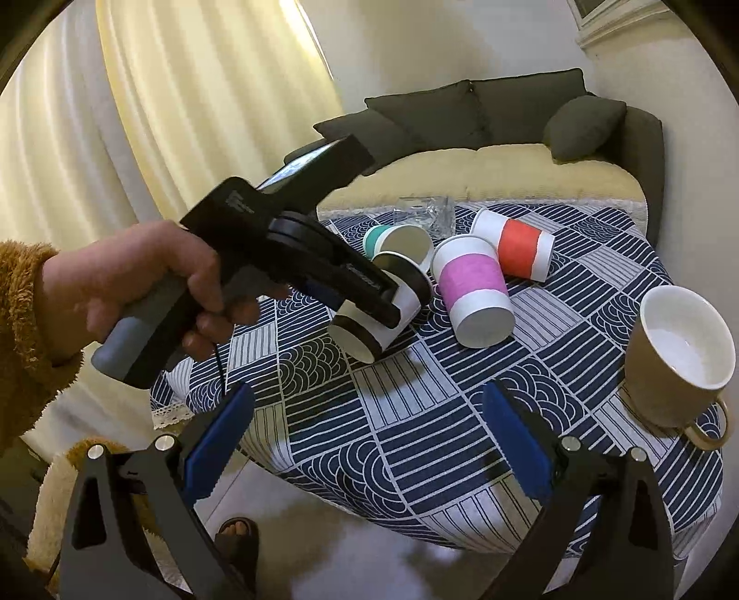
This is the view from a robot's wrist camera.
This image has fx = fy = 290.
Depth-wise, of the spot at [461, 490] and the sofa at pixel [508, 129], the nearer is the spot at [461, 490].
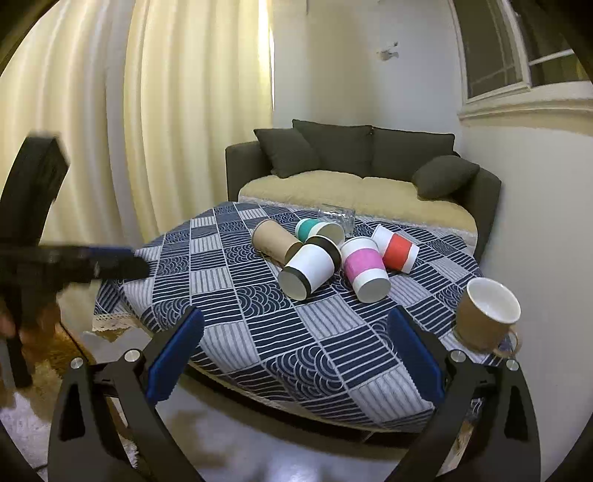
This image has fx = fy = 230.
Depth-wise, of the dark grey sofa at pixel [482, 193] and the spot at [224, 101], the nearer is the dark grey sofa at pixel [482, 193].
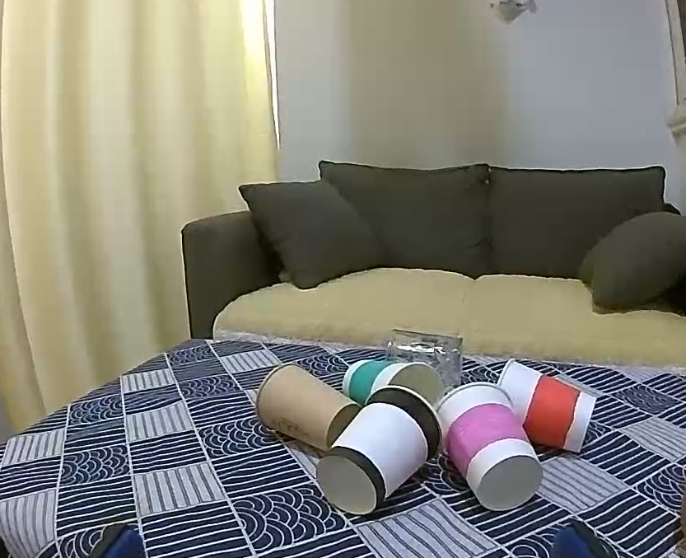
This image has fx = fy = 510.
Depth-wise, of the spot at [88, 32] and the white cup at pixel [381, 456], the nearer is the white cup at pixel [381, 456].
